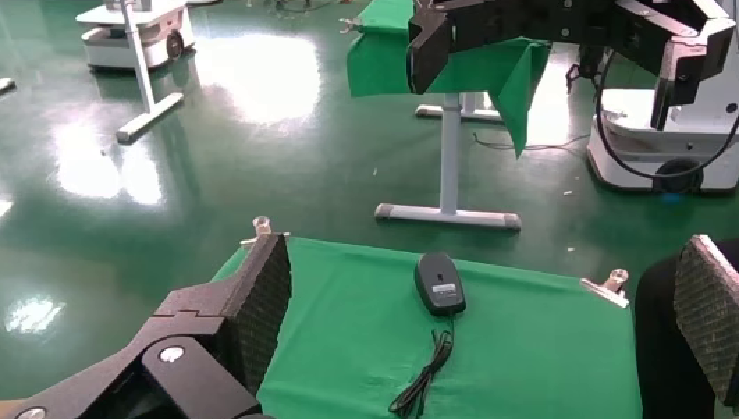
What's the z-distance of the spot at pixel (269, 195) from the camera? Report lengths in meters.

2.494 meters

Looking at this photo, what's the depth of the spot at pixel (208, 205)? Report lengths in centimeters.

245.8 centimeters

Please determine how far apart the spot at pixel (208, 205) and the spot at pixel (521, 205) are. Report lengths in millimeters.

1222 millimeters

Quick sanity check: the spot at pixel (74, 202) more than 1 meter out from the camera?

yes

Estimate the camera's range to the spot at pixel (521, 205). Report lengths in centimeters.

232.5 centimeters

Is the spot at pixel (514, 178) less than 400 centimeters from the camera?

yes

